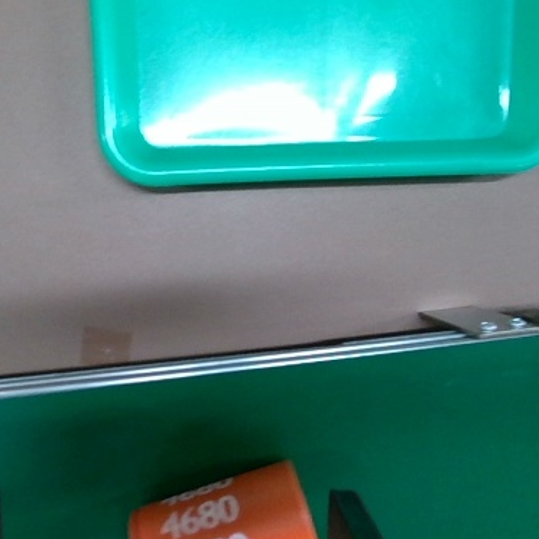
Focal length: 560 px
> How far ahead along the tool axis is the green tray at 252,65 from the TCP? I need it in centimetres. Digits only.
16.8
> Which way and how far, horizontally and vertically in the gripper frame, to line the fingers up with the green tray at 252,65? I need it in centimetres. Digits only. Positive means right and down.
[+3.8, -17.2]
